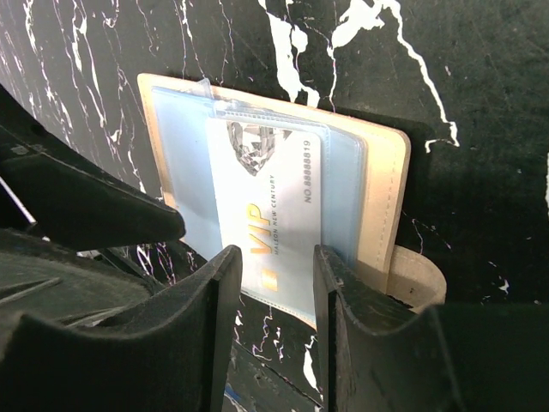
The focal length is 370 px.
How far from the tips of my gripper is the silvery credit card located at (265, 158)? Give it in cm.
3.8 centimetres

